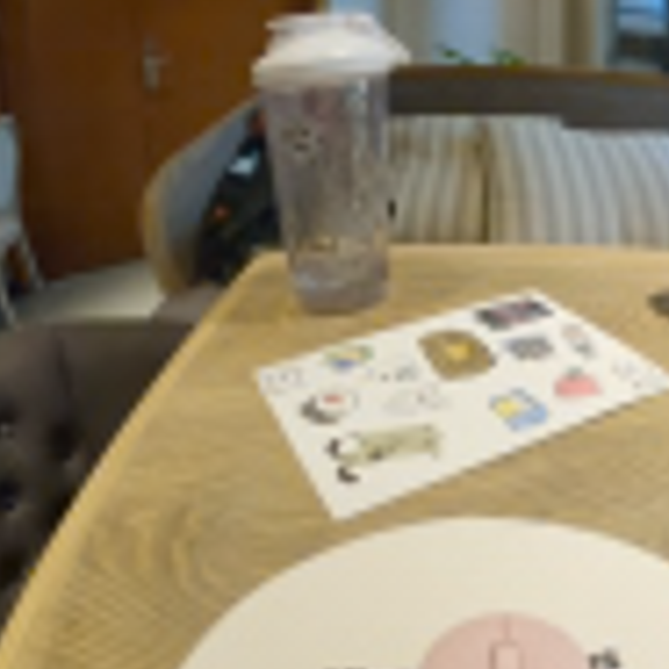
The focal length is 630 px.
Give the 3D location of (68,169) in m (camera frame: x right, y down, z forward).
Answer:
(-1.476, -0.933, 3.096)

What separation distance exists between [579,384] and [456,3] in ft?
8.798

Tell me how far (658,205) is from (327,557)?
107.0 cm

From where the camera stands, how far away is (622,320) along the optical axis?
1.326 ft

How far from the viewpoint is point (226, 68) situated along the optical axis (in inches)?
111.75

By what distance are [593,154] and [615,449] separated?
1.067 meters

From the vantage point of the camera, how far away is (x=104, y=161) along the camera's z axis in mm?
3073

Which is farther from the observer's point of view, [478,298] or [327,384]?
[478,298]

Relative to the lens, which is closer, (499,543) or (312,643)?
(312,643)

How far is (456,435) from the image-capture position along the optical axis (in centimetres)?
31.7

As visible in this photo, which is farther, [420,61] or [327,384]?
[420,61]

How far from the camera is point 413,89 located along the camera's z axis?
1474 mm

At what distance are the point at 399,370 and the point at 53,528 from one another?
1.522 feet

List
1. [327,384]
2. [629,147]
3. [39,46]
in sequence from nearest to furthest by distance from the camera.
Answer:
[327,384]
[629,147]
[39,46]

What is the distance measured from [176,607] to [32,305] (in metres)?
3.265

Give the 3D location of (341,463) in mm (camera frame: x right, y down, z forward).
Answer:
(3, 64, 311)

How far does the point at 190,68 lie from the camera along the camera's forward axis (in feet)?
9.345

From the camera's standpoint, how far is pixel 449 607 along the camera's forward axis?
0.217 meters

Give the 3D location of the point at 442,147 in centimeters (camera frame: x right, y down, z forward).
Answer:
(21.8, -41.9, 134.4)

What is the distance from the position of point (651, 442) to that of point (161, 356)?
1.741ft

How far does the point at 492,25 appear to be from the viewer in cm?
254.0

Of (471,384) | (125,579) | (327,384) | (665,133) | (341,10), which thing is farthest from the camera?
(341,10)

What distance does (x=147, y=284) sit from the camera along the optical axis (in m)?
2.932
